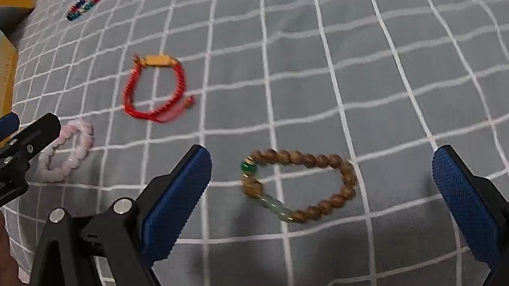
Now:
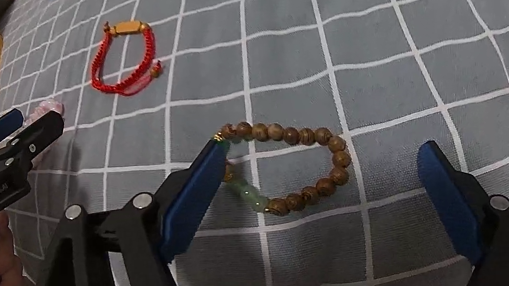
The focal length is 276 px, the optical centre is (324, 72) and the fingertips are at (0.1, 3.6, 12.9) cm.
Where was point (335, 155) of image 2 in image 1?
[345, 176]
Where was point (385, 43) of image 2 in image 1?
[385, 84]
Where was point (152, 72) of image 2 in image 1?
[185, 103]
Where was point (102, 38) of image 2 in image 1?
[132, 67]
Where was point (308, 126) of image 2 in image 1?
[323, 153]
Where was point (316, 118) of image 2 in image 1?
[329, 147]
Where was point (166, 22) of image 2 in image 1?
[195, 59]
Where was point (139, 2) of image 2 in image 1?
[167, 38]
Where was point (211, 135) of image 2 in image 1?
[241, 159]
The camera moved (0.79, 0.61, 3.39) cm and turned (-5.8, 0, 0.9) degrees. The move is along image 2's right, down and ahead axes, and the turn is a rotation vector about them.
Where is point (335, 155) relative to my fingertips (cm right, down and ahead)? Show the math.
Match in image 1: (345, 176)
Lens distortion: small
With the camera's turn undone = (345, 176) rotated by (5.8, 0, -0.9) degrees = (346, 145)
Disparity in x = 346 - 335 = 11 px
Pixels from centre = 346 - 324 = 22 px
Depth = (focal length * move right - pixels from centre * move ahead) / disparity = (276 * 0.79 - 22 * 3.39) / 11 = (218.04 - 74.58) / 11 = 143.46 / 11 = 13.0 cm
Right of the camera = (x - centre x) * depth / focal length = (335 - 324) * 13.0 / 276 = 0.5 cm
Down from the camera = (y - centre y) * depth / focal length = (155 - 72) * 13.0 / 276 = 3.9 cm
Offset = (right, down, depth) - fingertips = (0.5, 3.9, 13.0) - (0.1, 3.6, 12.9) = (0.4, 0.3, 0.1) cm
Would closing now pinch that exact spot? yes
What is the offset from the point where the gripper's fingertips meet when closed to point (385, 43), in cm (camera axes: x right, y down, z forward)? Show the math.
Match in image 1: (385, 84)
Lens distortion: too large to triangulate
Depth ≈ 15.4 cm
Right of the camera = (x - centre x) * depth / focal length = (385 - 324) * 15.4 / 276 = 3.4 cm
Down from the camera = (y - centre y) * depth / focal length = (43 - 72) * 15.4 / 276 = -1.6 cm
Offset = (right, down, depth) - fingertips = (3.4, -1.6, 15.4) - (0.1, 3.6, 12.9) = (3.3, -5.2, 2.5) cm
Would closing now pinch that exact spot? no
